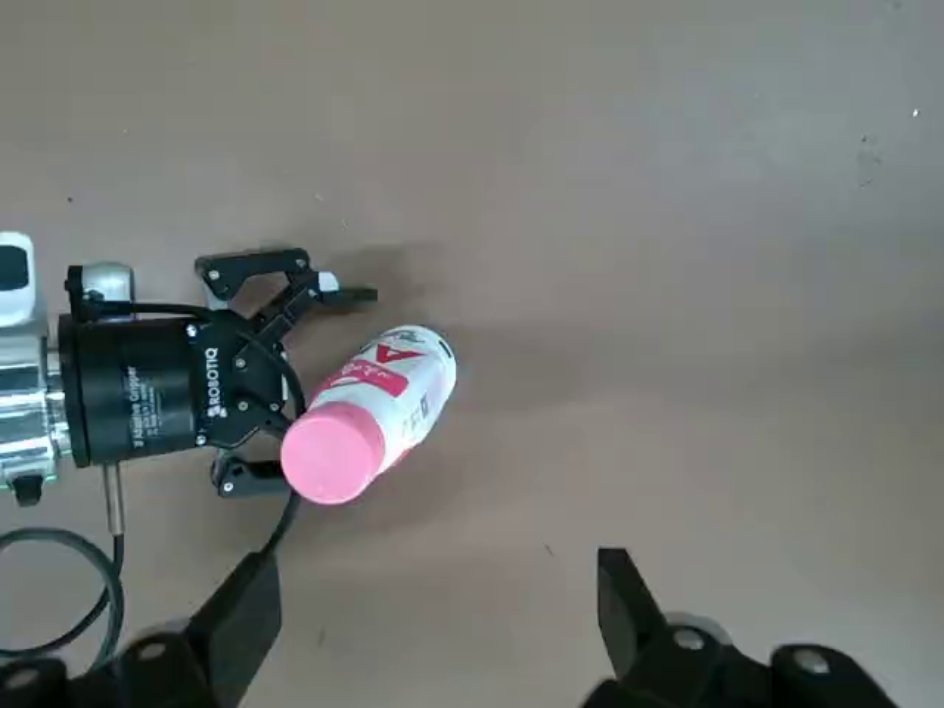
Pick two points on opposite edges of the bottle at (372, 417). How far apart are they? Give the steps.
Real span ≈ 4.9 cm
Endpoints: (334, 376), (405, 454)
Span in the image = sqrt((405 - 334)^2 + (454 - 376)^2) = 105 px
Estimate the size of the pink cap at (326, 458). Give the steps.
Real span ≈ 4.1 cm
Endpoints: (295, 490), (370, 415)
Span in the image = sqrt((370 - 295)^2 + (490 - 415)^2) = 106 px
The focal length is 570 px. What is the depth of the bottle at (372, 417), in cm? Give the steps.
Distance = focal length * real span / span in the image = 570 * 4.9 / 105 = 26.6 cm
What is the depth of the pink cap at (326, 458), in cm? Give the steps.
Distance = focal length * real span / span in the image = 570 * 4.1 / 106 = 22.0 cm
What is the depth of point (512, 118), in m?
0.387
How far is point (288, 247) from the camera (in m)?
0.414
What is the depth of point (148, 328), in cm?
28.3
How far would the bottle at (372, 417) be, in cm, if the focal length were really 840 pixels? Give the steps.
Distance = focal length * real span / span in the image = 840 * 4.9 / 105 = 39.2 cm
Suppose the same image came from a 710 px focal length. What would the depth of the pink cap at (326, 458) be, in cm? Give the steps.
Distance = focal length * real span / span in the image = 710 * 4.1 / 106 = 27.5 cm
